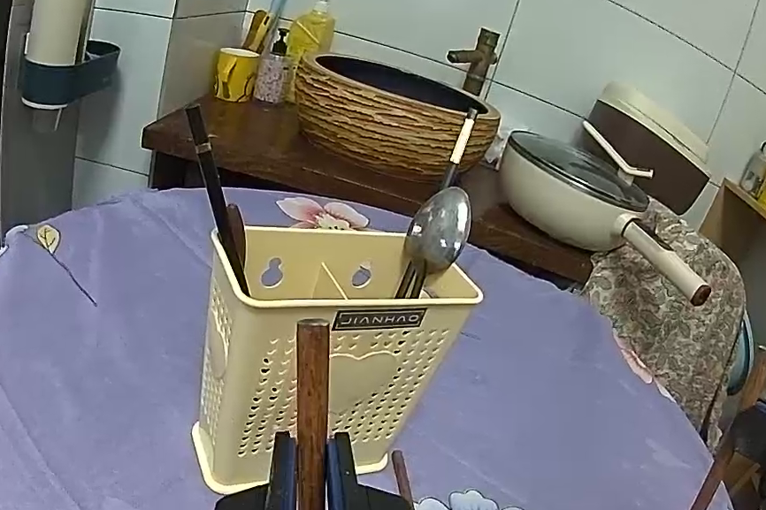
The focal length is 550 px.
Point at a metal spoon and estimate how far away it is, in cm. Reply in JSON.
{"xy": [439, 230], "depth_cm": 31.8}
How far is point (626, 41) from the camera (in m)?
0.997
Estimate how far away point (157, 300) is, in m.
0.467
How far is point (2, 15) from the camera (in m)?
0.578
